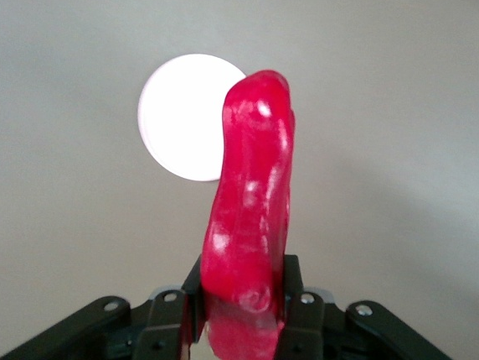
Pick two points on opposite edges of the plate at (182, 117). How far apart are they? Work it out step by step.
Real size ≈ 19.5 cm
Edge pixels: (170, 171), (200, 53)
Size in the image = √((200 − 170)² + (171 − 53)²) = 122 px
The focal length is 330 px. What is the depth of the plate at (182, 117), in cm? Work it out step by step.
Distance = focal length × real size / size in the image = 330 × 19.5 / 122 = 52.7 cm
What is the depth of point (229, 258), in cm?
11.9
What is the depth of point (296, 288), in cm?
12.7
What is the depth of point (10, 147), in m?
0.579
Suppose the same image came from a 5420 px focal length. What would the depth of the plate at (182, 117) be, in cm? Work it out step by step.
Distance = focal length × real size / size in the image = 5420 × 19.5 / 122 = 866.3 cm
